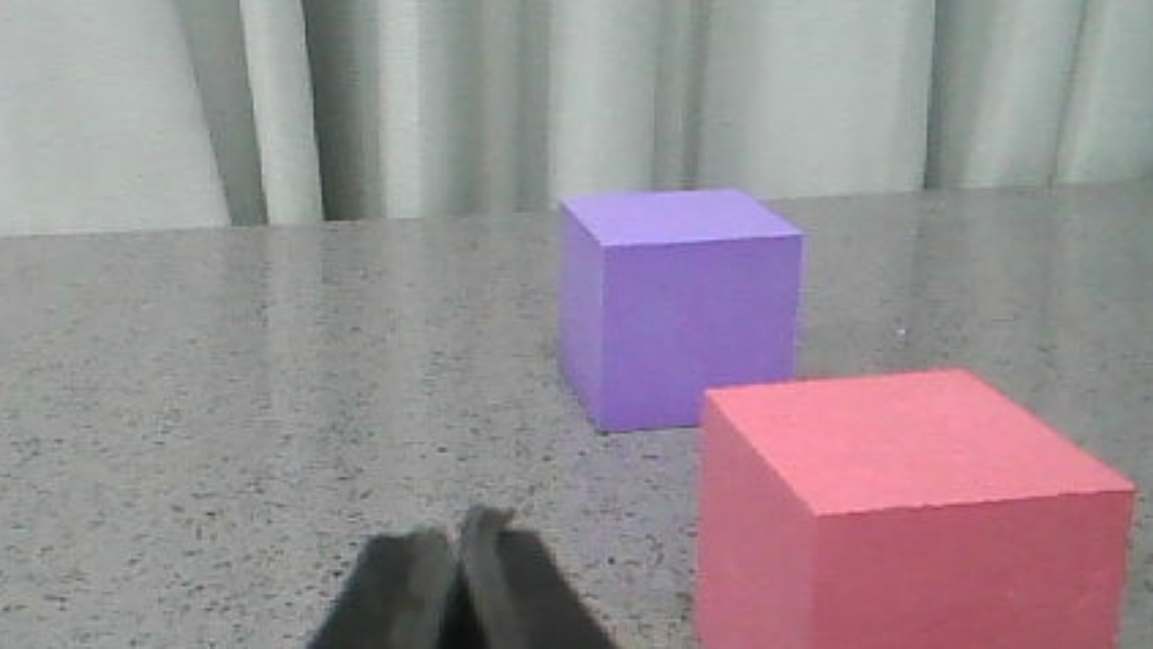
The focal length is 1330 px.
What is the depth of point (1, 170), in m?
0.632
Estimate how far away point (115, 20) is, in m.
0.614
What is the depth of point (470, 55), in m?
0.663
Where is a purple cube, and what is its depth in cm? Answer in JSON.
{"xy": [680, 282], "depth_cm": 39.4}
